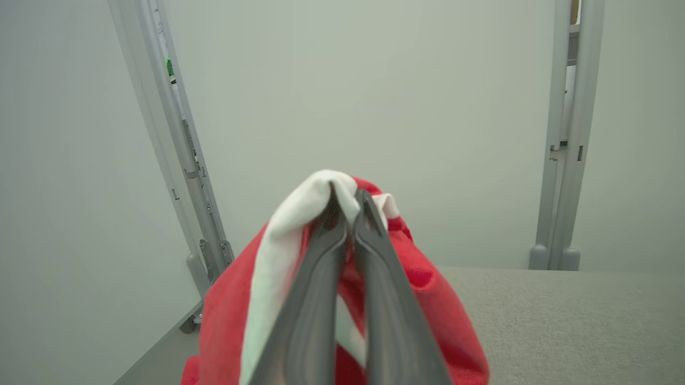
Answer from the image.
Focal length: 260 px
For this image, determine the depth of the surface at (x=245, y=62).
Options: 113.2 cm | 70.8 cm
70.8 cm
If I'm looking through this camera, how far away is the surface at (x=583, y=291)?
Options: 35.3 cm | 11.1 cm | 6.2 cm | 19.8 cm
35.3 cm
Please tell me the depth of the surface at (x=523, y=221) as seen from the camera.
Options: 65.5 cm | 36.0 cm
65.5 cm
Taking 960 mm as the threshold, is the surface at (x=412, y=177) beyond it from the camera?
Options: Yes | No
No
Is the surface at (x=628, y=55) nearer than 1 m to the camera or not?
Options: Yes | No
Yes
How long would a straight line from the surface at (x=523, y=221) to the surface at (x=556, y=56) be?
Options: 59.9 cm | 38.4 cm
38.4 cm
